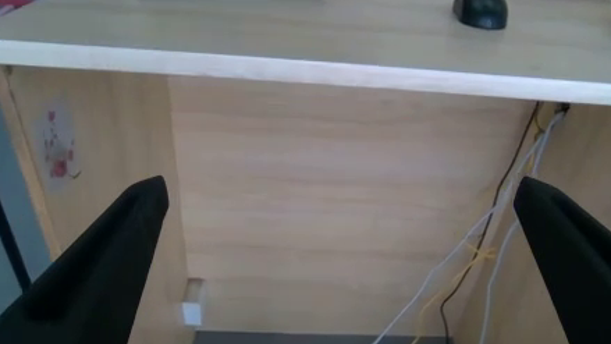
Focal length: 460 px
depth of the point at <336, 142>: 84.0 cm
the point at <210, 152> depth (from camera): 83.8 cm
camera range to the point at <18, 321>: 8.0 cm
the point at <361, 252> → the point at <121, 38> length: 75.8 cm
the point at <479, 304> behind the point at <121, 38> (depth): 68.5 cm
the point at <191, 284> distance from lens: 99.3 cm
measured depth of the point at <361, 252>: 100.2 cm
